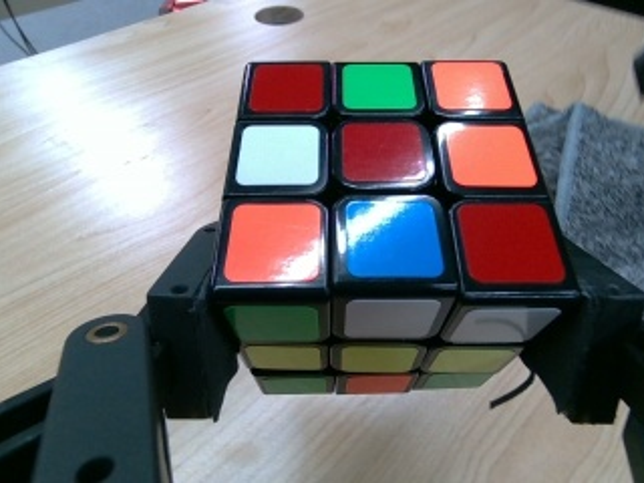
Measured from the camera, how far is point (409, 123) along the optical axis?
0.086 m

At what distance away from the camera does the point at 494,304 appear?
7.0cm

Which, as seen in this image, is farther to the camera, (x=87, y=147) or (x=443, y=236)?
(x=87, y=147)

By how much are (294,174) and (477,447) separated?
0.137 m

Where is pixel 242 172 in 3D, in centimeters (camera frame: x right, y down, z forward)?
(-1.5, -1.3, 8.1)

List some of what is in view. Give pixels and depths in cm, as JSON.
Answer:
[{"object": "multicoloured plastic puzzle cube", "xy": [389, 202], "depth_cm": 7.8}]

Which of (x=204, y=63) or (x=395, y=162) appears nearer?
(x=395, y=162)

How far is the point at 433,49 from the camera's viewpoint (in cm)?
38.1

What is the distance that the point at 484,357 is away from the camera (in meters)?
0.089

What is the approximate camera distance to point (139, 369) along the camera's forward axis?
0.062 m

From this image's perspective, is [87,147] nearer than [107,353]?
No

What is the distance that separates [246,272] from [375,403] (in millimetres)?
124

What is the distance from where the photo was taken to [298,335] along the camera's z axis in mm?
80

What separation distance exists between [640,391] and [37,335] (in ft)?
0.731

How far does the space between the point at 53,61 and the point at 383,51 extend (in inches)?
11.21

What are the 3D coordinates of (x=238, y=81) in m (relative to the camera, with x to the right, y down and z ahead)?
(-0.066, -0.127, 0.348)

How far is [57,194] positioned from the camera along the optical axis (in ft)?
0.857

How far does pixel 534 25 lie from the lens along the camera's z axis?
1.357ft
